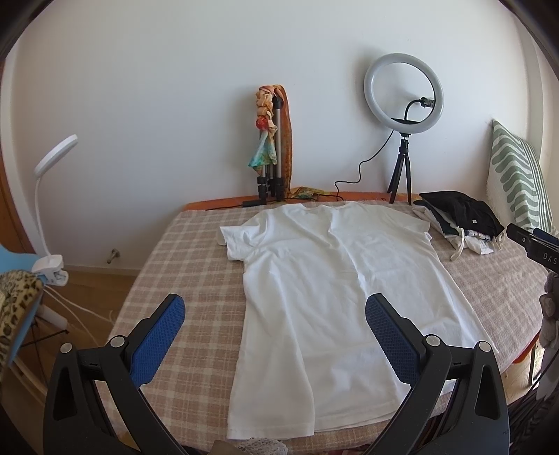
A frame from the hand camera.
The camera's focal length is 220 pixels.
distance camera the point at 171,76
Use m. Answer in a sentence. The camera is separated from the point at 171,76 by 0.461 m.
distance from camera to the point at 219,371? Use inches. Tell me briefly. The point at 219,371 sits 9.0 in from the camera.
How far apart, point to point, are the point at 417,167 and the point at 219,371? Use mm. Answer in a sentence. The segment joining the point at 417,167 and the point at 219,371 has a length of 825 mm.
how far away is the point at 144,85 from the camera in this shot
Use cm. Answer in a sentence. The distance between the lens and the point at 144,85 is 46.1 cm.
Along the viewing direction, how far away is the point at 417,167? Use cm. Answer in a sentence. The point at 417,167 has a depth from the camera of 63.1 cm.
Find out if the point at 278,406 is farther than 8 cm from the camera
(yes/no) Yes
